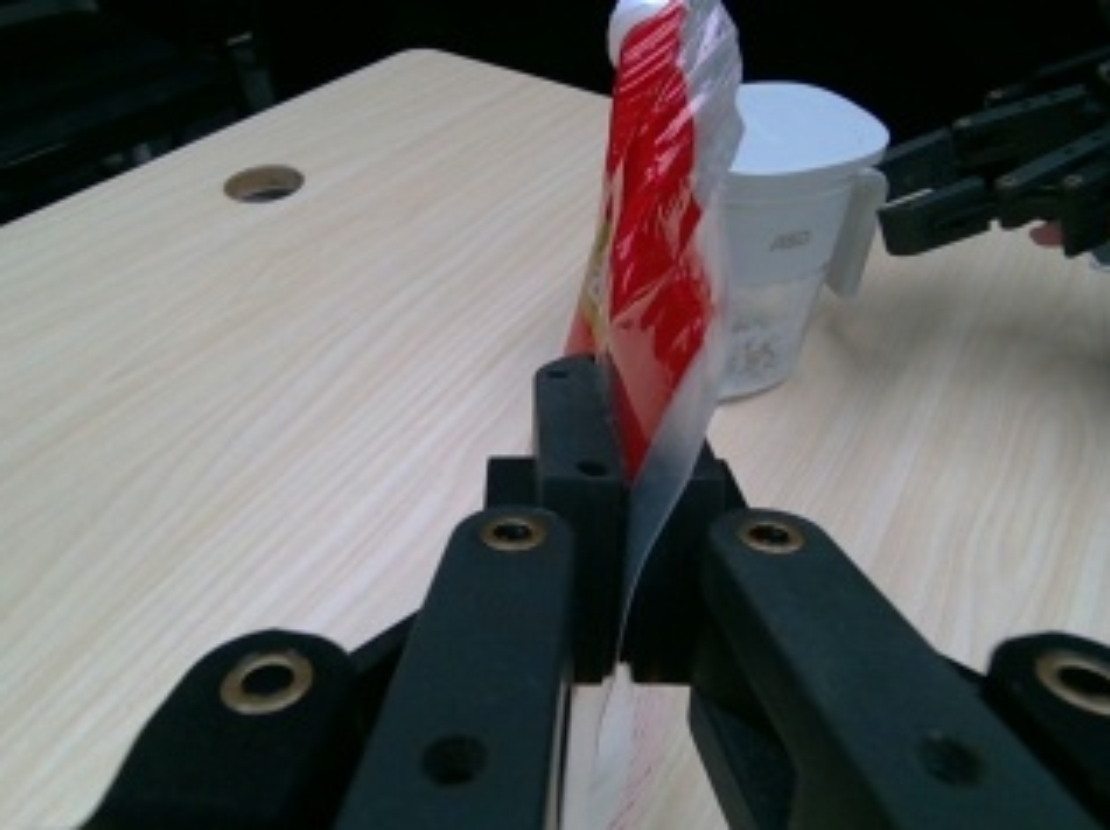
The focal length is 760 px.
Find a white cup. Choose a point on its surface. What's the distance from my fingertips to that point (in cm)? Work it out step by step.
Where the fingertips would meet: pixel (614, 471), depth ≈ 11.4 cm
White cup: pixel (803, 183), depth ≈ 27.2 cm
Ahead = object depth - fingertip depth = 27.2 - 11.4 = 15.8 cm
Right of the fingertips ≈ 8.2 cm
Down from the fingertips ≈ -9.3 cm
Distance = sqrt(ahead^2 + right^2 + down^2) = sqrt(15.8^2 + 8.2^2 + (-9.3)^2) = 20.1 cm
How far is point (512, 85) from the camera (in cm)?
60.4
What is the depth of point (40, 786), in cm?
22.3
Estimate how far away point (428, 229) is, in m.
0.45
